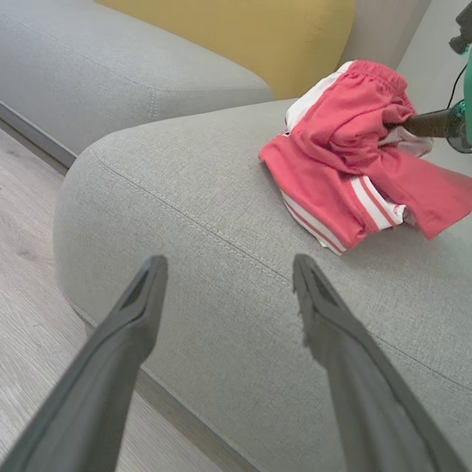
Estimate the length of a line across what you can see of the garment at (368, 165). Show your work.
Real size ~ 15.1 cm
Endpoints: (295, 218), (411, 135)
Apparent size = sqrt((411 - 295)**2 + (218 - 135)**2) = 143 px
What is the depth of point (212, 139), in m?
0.429
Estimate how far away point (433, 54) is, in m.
1.168
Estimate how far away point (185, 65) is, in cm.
78.0
